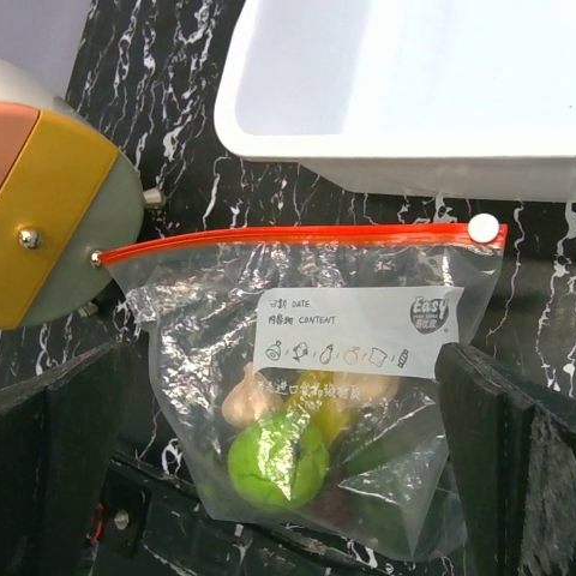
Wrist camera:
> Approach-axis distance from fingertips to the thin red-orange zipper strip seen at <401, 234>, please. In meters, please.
0.136 meters more.
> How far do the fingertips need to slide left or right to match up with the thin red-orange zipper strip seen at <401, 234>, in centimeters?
Looks like 6.3 centimeters to the right.
